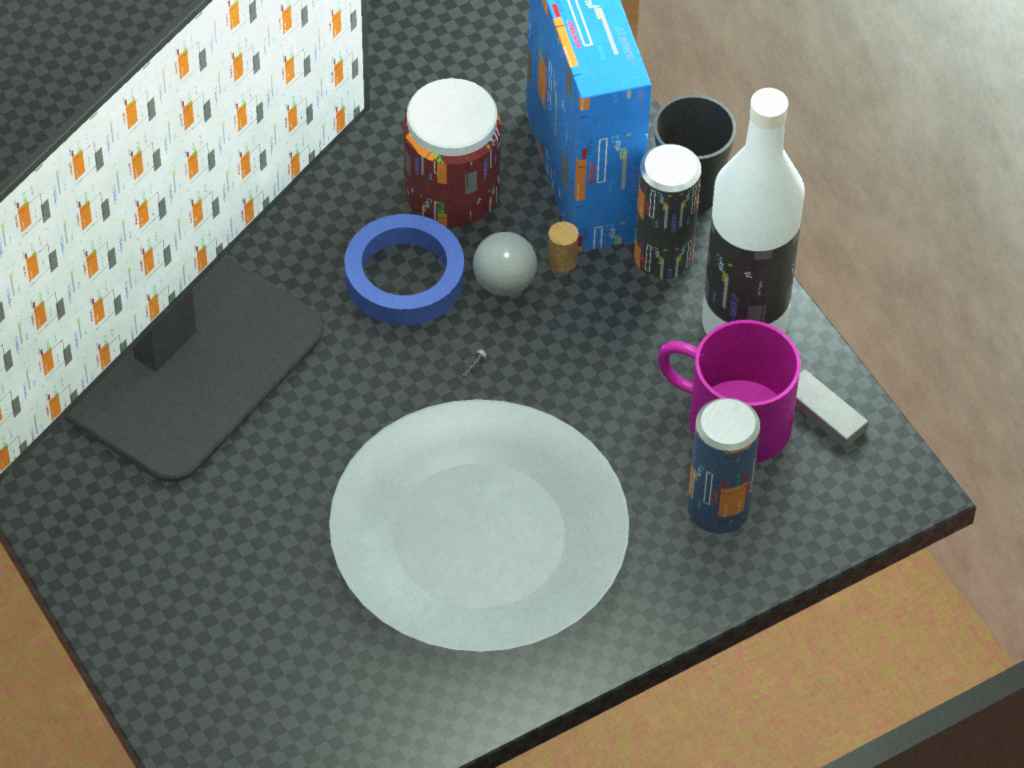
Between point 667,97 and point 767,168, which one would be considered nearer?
point 767,168

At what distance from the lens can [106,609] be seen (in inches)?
116.90

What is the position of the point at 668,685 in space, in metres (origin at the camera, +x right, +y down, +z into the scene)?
(0.170, 0.327, 3.850)

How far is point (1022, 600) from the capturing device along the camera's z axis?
378.4cm

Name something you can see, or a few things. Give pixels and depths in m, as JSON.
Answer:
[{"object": "monitor", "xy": [160, 230], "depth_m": 2.941}]

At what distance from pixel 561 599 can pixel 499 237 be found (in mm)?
354

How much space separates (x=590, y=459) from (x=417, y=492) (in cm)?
15.1

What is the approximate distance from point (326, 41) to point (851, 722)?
116.3cm

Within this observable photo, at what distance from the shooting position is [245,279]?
10.357ft

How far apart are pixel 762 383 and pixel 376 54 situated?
51.2cm

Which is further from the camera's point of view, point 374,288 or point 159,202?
point 374,288

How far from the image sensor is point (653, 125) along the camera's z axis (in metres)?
3.156

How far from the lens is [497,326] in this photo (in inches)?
123.75

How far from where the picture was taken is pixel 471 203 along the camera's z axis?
125.09 inches

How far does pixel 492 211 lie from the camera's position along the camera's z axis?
10.556 feet

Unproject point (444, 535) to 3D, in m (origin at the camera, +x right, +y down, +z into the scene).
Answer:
(-0.057, 0.128, 3.011)

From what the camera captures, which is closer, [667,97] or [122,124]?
[122,124]

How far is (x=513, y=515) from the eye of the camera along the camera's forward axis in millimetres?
3024
